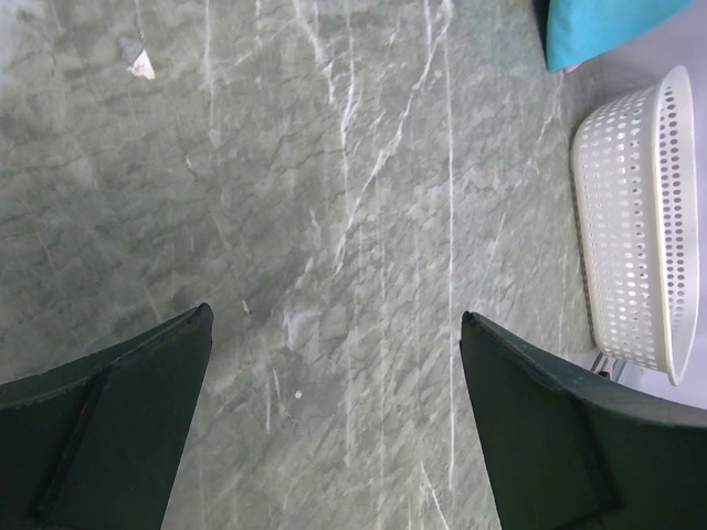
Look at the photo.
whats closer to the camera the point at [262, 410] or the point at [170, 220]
The point at [170, 220]
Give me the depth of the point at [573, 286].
20 inches
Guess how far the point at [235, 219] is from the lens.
8 inches
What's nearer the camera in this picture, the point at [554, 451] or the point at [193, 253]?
The point at [554, 451]
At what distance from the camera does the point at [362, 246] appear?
10 inches
